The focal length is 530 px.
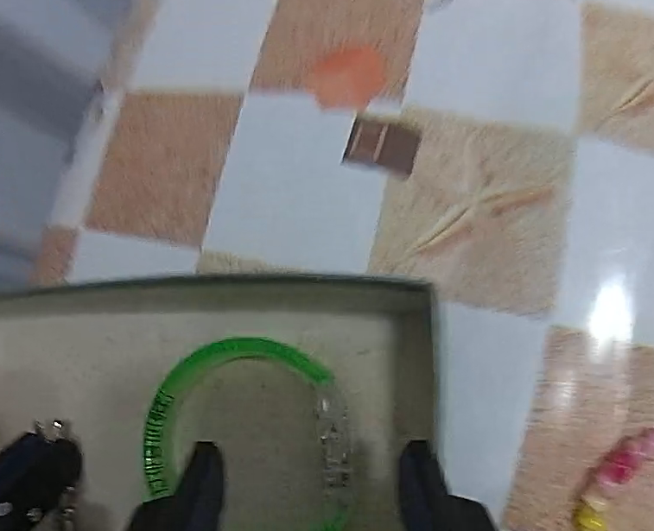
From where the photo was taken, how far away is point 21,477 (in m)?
0.124

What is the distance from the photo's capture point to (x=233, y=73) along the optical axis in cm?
21.0

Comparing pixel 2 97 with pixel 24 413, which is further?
pixel 2 97

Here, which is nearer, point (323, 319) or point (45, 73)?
point (323, 319)

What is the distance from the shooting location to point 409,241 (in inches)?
6.83

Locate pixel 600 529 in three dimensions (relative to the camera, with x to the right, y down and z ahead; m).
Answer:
(0.086, 0.079, 0.134)

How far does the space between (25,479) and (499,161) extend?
0.178m

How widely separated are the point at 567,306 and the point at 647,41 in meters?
0.111

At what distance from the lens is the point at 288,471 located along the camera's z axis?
0.162 metres

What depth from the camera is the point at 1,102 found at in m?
0.439

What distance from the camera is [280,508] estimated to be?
160mm

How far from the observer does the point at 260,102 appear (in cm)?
20.2

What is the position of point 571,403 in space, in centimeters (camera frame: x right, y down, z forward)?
(7.5, 4.1, 14.7)

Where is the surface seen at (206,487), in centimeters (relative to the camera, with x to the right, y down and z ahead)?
(-2.4, 4.5, 10.0)

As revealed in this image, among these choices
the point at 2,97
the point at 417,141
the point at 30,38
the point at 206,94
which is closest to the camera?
the point at 417,141

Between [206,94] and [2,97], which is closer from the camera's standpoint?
[206,94]

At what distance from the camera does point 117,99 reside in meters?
0.227

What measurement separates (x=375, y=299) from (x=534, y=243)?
0.055 m

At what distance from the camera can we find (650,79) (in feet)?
0.528

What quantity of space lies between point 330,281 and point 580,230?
83mm

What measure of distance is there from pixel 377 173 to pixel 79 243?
129 millimetres

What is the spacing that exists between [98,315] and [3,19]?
1.057 feet

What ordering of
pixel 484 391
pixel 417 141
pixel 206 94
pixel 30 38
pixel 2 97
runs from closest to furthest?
1. pixel 484 391
2. pixel 417 141
3. pixel 206 94
4. pixel 30 38
5. pixel 2 97
